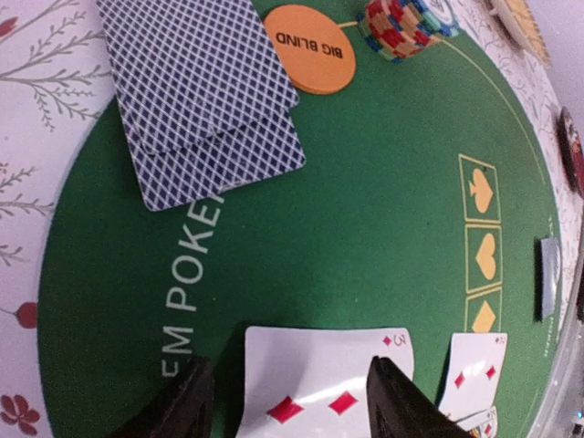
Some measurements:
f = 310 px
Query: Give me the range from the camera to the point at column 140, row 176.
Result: 3.3 in
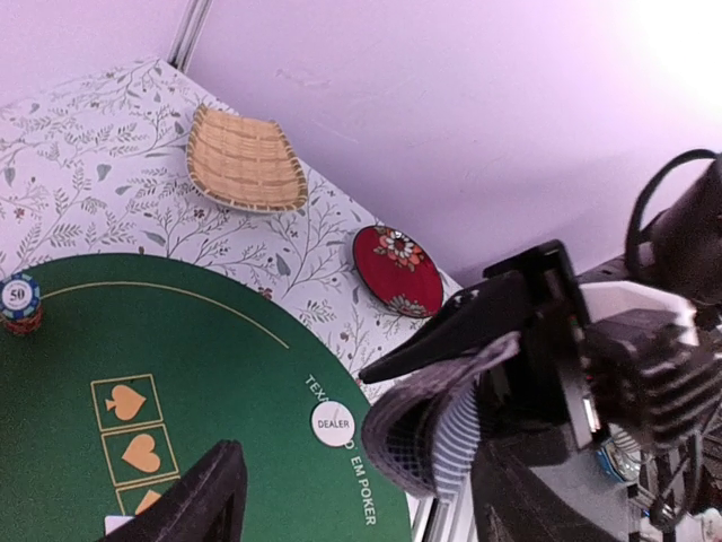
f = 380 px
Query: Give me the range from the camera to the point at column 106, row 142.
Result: 15.9 in
